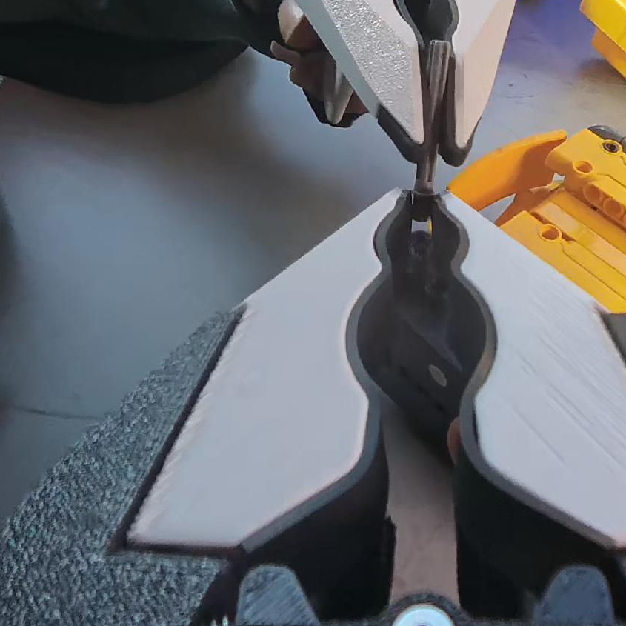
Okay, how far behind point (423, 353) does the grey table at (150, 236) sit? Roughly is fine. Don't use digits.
Ten centimetres.
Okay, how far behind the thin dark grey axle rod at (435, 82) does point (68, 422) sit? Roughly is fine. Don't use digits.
Nine centimetres.
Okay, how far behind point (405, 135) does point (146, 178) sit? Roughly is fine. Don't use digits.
Sixteen centimetres.
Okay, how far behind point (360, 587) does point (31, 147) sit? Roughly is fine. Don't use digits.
Eleven centimetres.
